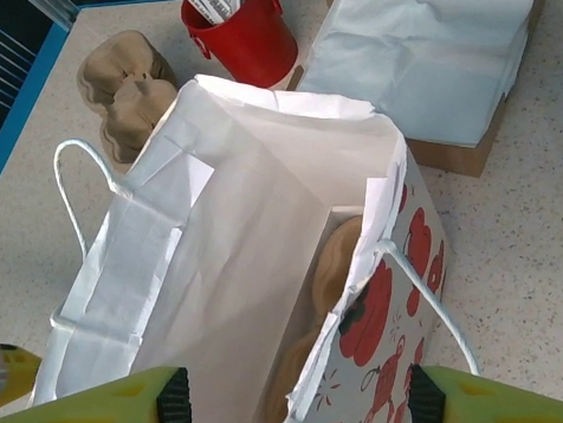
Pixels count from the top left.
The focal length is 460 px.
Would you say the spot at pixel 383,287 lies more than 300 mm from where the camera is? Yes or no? No.
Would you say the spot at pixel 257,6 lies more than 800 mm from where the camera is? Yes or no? No.
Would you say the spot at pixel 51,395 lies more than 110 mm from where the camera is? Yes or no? Yes.
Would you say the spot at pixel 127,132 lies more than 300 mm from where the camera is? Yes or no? Yes.
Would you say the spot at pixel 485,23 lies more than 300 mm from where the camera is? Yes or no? Yes.
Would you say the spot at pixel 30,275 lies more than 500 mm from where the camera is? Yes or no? Yes.
